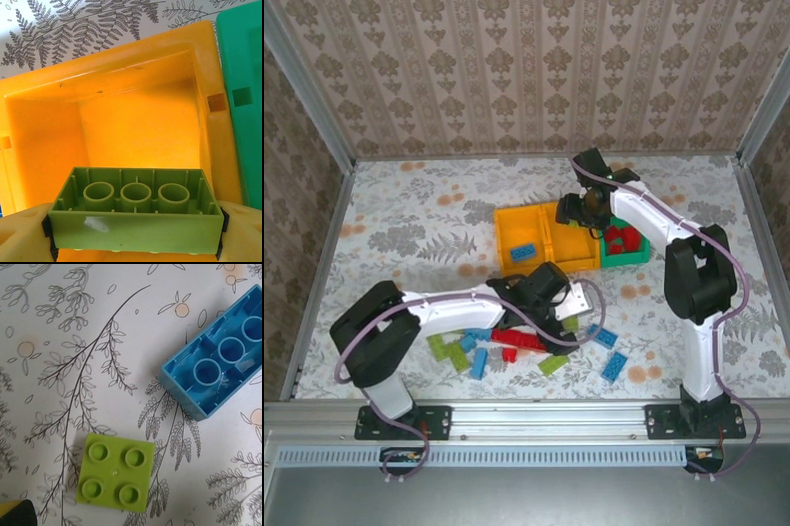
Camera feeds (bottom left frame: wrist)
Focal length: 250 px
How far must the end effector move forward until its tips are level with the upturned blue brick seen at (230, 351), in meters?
0.057 meters

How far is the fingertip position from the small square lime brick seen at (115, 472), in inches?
1.1 inches

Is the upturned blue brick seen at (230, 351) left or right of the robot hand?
right

